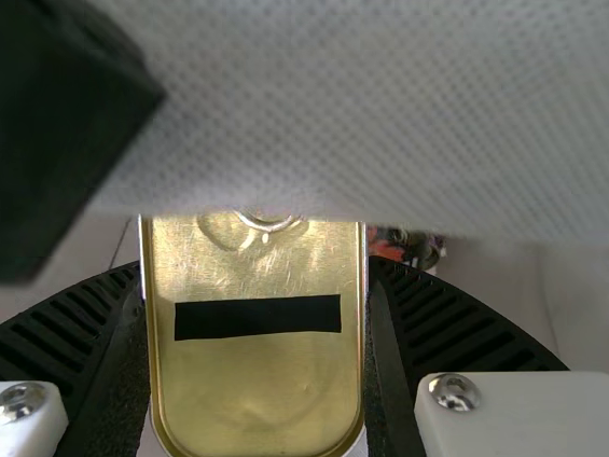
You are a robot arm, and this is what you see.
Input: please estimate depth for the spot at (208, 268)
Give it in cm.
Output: 10.3
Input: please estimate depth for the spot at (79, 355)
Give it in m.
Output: 0.078
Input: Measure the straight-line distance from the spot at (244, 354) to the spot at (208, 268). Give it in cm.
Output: 2.3
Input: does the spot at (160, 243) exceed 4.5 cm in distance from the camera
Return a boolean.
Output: true
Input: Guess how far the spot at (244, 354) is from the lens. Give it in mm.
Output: 104
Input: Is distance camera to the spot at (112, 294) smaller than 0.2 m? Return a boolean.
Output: true
